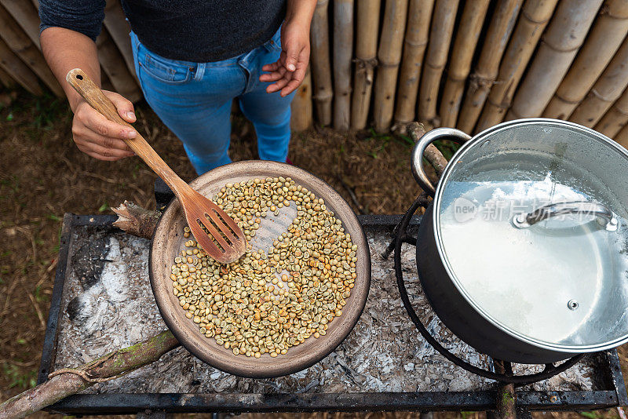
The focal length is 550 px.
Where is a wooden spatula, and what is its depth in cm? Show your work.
Position in the image: (189, 198)
Edge pixels: (71, 70), (239, 256)
Apparent size = √((239 − 71)² + (256 − 70)²) = 251 px
Real size ≈ 33.0 cm
Distance from the camera = focal length × real size ÷ apparent size = 550 × 33.0 ÷ 251 = 72.3 cm
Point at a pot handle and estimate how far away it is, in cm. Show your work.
Position in the image: (567, 209)
Edge pixels: (514, 216), (612, 213)
Apparent size = √((612 − 514)² + (216 − 213)²) = 98 px
Real size ≈ 11.3 cm
Distance from the camera = focal length × real size ÷ apparent size = 550 × 11.3 ÷ 98 = 63.4 cm
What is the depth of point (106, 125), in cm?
63.0
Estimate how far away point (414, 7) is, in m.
1.00
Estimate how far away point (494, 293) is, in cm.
62.4
